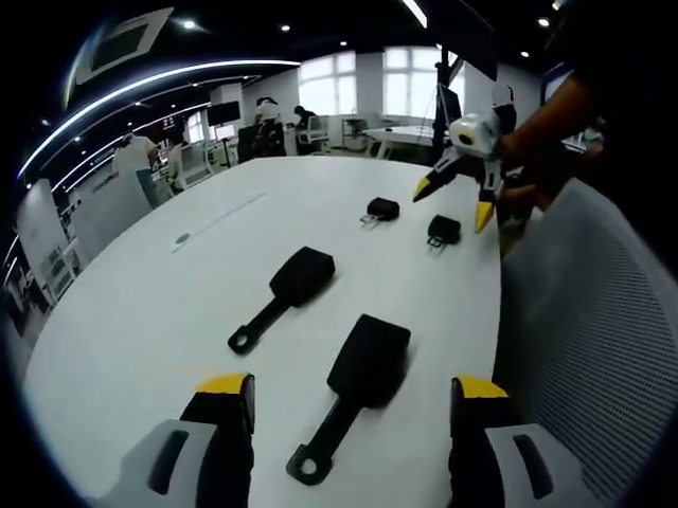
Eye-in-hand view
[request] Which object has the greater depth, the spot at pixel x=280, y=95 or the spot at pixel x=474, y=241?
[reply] The spot at pixel x=280, y=95.
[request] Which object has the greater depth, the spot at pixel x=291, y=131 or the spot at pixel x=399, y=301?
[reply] The spot at pixel x=291, y=131.
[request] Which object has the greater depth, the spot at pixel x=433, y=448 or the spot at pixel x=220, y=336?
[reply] The spot at pixel x=220, y=336.
